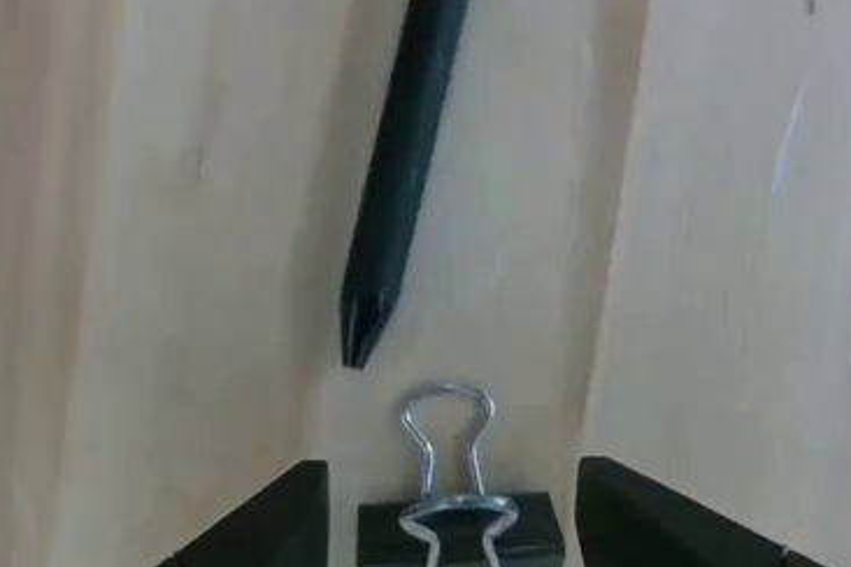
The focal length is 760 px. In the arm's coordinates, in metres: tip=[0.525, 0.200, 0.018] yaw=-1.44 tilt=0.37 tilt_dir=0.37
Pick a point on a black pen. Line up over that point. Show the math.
Black pen: at (366, 328)
Spot straight below the gripper: (469, 479)
Error right in the image ≈ -0.018 m
Error up in the image ≈ 0.026 m
Image right, in the arm's axes = (cos(yaw), sin(yaw)) = (cos(-1.44), sin(-1.44)) = (0.130, -0.991)
Image up, in the arm's axes = (-sin(yaw), cos(yaw)) = (0.991, 0.130)
Move = error right × image right + error up × image up = -0.018 × (0.130, -0.991) + 0.026 × (0.991, 0.130) = (0.023, 0.021) m
New position = tip + move = (0.525, 0.200) + (0.023, 0.021) = (0.548, 0.221) m
Length of the move = √(0.023² + 0.021²) = 0.031 m
Lined up already (within 0.02 m)? 0.031 ≥ 0.02, so no
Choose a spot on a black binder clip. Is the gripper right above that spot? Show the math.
Black binder clip: at (459, 549)
Spot straight below the gripper: (469, 479)
Error right in the image ≈ -0.001 m
Error up in the image ≈ -0.010 m
Image right, in the arm's axes = (cos(yaw), sin(yaw)) = (cos(-1.44), sin(-1.44)) = (0.130, -0.991)
Image up, in the arm's axes = (-sin(yaw), cos(yaw)) = (0.991, 0.130)
Move = error right × image right + error up × image up = -0.001 × (0.130, -0.991) + (-0.010) × (0.991, 0.130) = (-0.010, 0.000) m
New position = tip + move = (0.525, 0.200) + (-0.010, 0.000) = (0.515, 0.200) m
Length of the move = √((-0.010)² + 0.000²) = 0.010 m
Lined up (within 0.02 m)? 0.010 < 0.02, so yes
